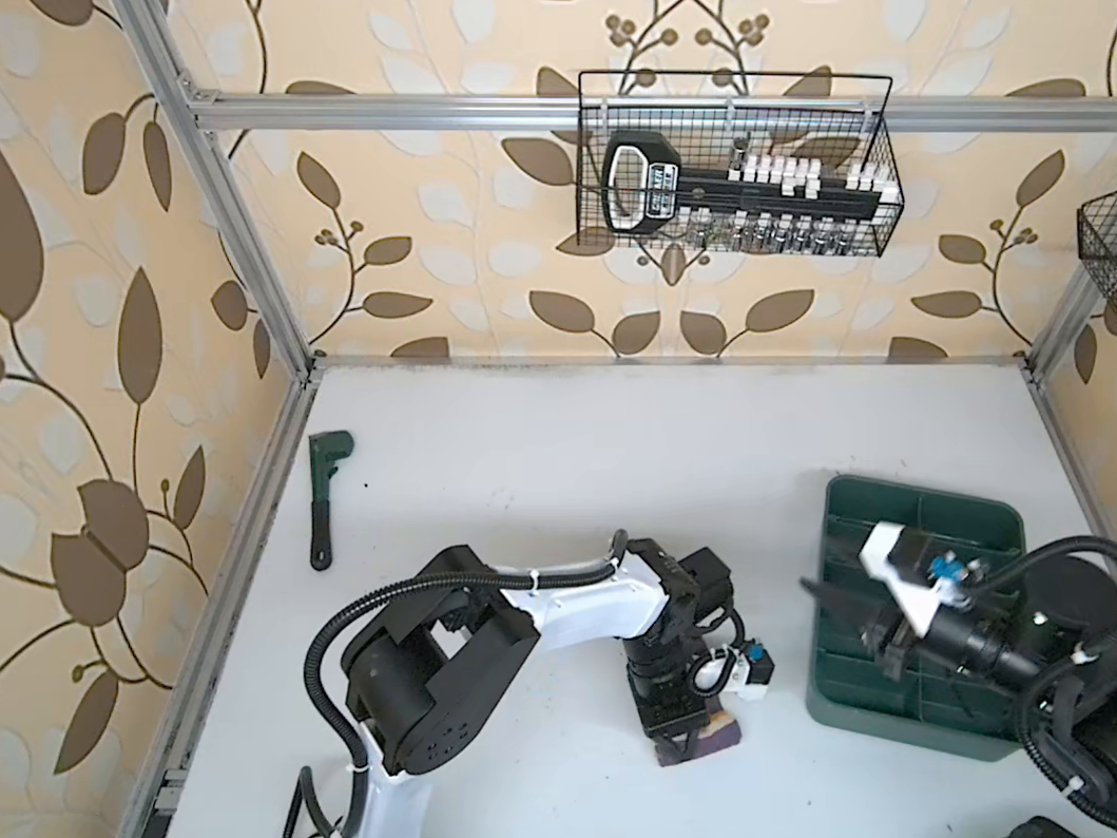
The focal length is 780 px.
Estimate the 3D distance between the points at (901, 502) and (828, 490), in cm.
9.1
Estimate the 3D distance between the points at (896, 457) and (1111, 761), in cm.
64.0
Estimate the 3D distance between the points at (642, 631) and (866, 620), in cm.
18.5
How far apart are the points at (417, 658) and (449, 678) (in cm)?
3.7
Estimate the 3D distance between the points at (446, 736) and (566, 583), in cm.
13.9
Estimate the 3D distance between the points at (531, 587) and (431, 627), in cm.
8.2
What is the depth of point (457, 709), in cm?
48.6
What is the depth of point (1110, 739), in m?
0.513
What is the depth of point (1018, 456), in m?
1.110
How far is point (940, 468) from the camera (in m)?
1.096
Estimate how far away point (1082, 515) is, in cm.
104.3
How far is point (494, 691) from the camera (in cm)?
50.6
